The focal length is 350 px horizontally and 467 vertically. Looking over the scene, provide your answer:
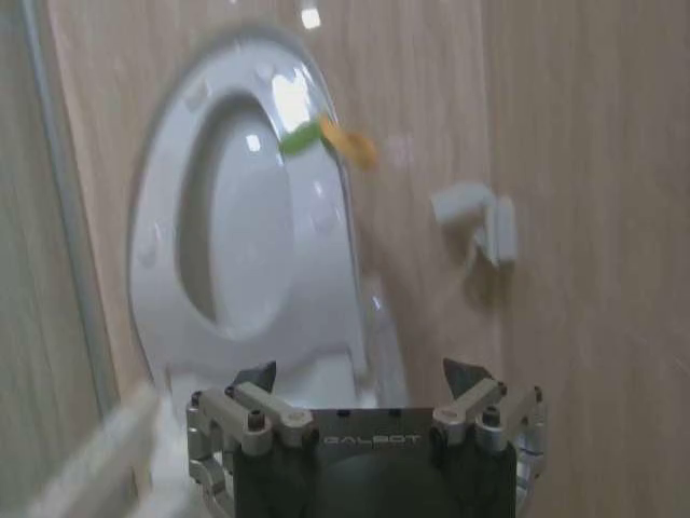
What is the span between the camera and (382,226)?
880mm

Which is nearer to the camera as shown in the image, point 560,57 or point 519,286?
point 560,57

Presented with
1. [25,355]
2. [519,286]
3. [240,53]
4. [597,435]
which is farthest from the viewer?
[25,355]

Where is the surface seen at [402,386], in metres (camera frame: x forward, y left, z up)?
(0.775, -0.124, -0.203)

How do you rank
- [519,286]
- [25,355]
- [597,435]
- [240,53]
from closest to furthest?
[597,435] → [240,53] → [519,286] → [25,355]

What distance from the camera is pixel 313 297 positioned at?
543 millimetres

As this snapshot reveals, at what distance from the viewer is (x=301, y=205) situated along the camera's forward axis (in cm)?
53.1

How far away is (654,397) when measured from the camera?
362 millimetres

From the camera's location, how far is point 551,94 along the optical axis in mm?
527

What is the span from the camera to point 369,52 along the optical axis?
2.772 feet

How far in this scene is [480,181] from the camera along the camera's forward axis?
843mm

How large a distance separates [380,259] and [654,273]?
0.585 m

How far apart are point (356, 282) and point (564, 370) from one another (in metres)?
0.343

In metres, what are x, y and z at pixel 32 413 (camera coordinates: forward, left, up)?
(0.862, 0.778, -0.277)

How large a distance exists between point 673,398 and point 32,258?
123.5 centimetres

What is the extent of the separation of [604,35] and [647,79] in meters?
0.085

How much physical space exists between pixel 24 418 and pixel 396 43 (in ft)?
3.688

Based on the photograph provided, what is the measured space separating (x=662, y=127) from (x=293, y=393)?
51.8cm

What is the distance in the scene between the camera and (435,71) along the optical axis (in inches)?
32.70

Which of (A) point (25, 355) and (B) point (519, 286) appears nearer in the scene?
(B) point (519, 286)

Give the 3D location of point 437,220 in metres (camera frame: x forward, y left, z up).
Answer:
(0.854, -0.220, 0.081)

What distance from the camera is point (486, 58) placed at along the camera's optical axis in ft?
2.621

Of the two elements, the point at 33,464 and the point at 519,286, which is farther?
the point at 33,464
